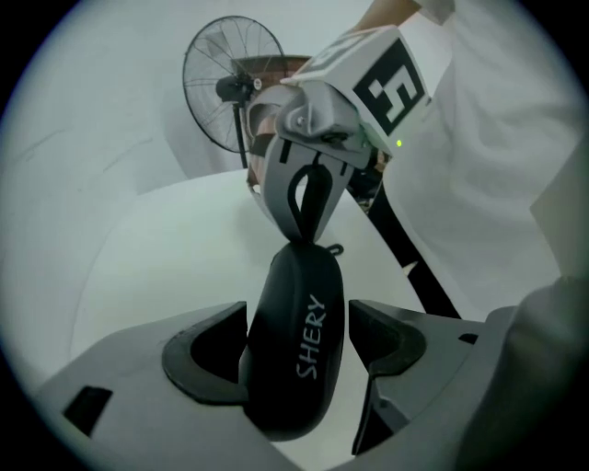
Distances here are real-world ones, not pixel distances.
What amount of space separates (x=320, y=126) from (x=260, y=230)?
16.4 cm

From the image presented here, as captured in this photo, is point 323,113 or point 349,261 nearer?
point 323,113

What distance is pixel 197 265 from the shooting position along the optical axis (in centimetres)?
16.6

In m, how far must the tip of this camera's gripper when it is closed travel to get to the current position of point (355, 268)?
0.090

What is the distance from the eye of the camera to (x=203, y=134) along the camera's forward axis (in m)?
0.707

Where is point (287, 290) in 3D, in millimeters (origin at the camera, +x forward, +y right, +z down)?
(105, -8, 43)

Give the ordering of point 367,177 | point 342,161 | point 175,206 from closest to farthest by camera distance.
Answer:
point 342,161 < point 175,206 < point 367,177

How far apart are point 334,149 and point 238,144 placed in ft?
2.941

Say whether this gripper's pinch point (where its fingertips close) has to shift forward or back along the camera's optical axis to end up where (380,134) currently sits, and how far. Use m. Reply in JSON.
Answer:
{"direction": "back", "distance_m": 0.033}

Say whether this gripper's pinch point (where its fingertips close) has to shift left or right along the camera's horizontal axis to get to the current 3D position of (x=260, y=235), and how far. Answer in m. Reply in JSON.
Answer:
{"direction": "left", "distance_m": 0.061}

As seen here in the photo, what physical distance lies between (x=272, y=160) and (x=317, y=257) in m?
0.086

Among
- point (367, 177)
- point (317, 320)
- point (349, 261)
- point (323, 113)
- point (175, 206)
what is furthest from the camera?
point (367, 177)

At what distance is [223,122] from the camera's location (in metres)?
0.564

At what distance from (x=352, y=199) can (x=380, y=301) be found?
19.1cm

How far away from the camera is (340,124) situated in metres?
0.061

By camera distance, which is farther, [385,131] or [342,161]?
[342,161]

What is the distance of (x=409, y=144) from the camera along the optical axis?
0.169m

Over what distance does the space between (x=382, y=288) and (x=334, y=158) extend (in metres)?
0.157

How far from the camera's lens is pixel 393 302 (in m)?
0.139

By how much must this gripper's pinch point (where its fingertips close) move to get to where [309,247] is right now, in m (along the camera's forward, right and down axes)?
(0.020, 0.004, -0.041)

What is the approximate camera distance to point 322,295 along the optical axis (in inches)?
4.00

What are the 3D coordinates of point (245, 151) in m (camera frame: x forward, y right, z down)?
(0.787, -0.334, -0.540)

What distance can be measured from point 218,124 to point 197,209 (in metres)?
0.609

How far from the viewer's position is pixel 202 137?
0.696 m

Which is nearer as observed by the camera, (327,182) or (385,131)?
(385,131)

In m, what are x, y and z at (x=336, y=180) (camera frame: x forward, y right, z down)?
(0.123, 0.037, -0.051)

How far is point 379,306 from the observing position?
85 mm
